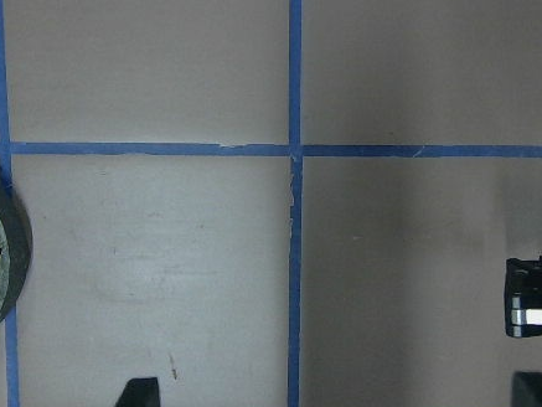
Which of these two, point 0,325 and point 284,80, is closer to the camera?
point 284,80

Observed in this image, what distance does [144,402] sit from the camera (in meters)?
0.14

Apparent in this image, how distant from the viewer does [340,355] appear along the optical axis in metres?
0.50

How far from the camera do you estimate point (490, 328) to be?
50.0cm

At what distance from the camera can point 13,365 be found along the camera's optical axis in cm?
50.5

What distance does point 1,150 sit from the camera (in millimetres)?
478

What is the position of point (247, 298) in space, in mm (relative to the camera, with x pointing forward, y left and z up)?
(496, 20, -81)

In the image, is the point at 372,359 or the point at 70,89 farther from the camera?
the point at 372,359

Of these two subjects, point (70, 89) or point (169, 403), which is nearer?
point (70, 89)

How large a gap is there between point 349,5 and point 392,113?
0.310 feet

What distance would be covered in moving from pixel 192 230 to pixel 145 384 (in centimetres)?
34.4

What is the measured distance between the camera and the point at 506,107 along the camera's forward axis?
1.546 ft

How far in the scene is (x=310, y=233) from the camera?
0.49 meters

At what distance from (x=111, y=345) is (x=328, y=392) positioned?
0.19 m

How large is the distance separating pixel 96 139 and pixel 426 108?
0.27 metres

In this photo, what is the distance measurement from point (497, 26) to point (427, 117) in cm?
9.3

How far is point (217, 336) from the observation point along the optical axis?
1.644ft

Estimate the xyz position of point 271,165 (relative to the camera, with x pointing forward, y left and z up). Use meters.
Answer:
(0.479, 0.000, 0.032)

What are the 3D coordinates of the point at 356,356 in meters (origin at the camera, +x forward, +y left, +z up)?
(0.504, -0.074, -0.133)

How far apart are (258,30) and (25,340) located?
0.33m

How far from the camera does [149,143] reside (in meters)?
0.48
